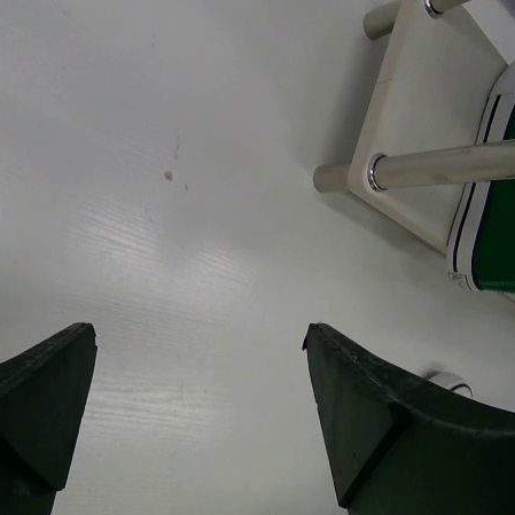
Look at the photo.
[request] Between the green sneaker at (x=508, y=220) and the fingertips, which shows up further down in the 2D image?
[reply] The fingertips
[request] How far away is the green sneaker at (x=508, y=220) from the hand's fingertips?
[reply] Approx. 36.7 centimetres
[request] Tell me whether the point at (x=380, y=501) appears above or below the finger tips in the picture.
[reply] Below
